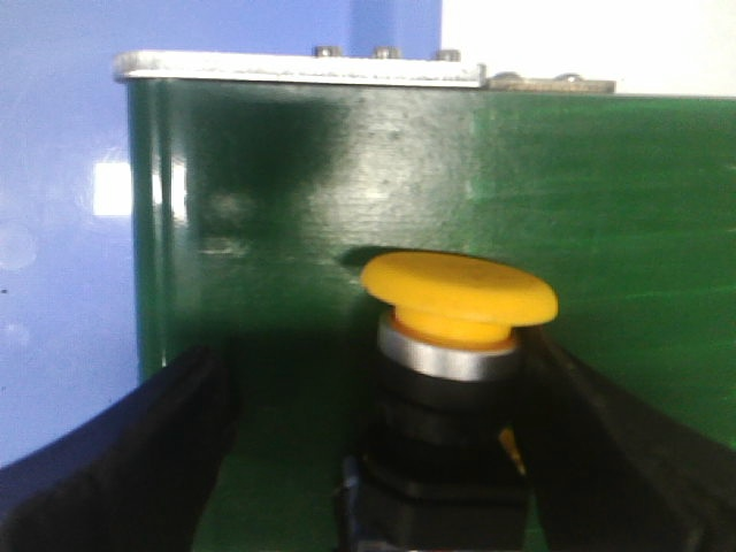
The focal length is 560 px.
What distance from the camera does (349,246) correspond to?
0.427 ft

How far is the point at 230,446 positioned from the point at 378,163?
0.072 metres

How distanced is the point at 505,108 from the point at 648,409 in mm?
75

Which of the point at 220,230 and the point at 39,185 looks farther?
the point at 39,185

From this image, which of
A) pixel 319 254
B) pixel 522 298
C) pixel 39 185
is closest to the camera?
pixel 522 298

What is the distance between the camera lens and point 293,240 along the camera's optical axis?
12.8 cm

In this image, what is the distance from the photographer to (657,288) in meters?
0.143

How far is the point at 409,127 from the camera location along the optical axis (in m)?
0.128

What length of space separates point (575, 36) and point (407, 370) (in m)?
0.151

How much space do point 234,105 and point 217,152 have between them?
1.1cm

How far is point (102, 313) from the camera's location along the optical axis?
0.188 m

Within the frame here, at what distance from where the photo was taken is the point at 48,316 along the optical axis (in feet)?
0.610

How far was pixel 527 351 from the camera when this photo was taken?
0.113 meters

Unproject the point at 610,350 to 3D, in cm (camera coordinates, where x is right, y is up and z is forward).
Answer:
(6.1, -2.5, 14.4)

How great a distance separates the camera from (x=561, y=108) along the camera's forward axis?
0.134 meters

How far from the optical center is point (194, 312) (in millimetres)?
127

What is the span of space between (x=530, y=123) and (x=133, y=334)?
14.2 cm

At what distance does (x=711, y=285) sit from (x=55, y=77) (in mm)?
198

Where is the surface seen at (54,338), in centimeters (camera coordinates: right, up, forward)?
(-10.3, -2.9, 18.7)

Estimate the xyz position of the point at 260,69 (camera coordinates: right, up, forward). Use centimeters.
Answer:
(-2.3, 3.9, 12.2)

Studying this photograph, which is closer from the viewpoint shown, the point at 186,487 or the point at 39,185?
the point at 186,487

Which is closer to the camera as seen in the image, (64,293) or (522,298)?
(522,298)

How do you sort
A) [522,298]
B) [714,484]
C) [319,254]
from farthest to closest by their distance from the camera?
[319,254] > [522,298] > [714,484]
